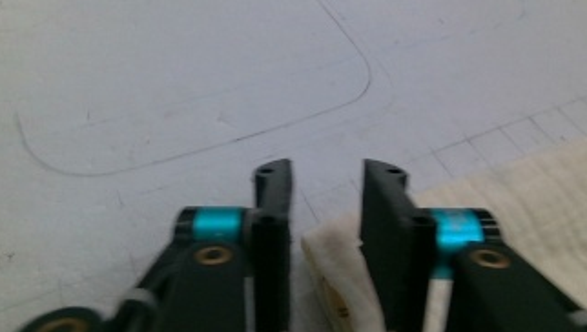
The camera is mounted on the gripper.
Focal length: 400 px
- From the spot at pixel x=531, y=199, how far is the spot at pixel x=55, y=68?
A) 8 inches
B) 63 inches
C) 15 inches
D) 31 inches
- A
- Check if the spot at pixel x=531, y=199 is closer to camera than the spot at pixel x=210, y=216.
A) No
B) Yes
- A
- Is the spot at pixel x=55, y=68 more than 3 inches from where the picture was taken?
A) No
B) Yes
- B
- Distance of the spot at pixel x=190, y=230 from the lens?
A) 3 inches
B) 7 inches
C) 11 inches
D) 5 inches
- A
- hey which is further back, the spot at pixel x=77, y=155 or the spot at pixel x=110, y=83
A) the spot at pixel x=77, y=155
B) the spot at pixel x=110, y=83
- B
- Guess how far the spot at pixel x=199, y=26 is from the lens.
A) 1 inch
B) 7 inches
C) 4 inches
D) 2 inches
- B
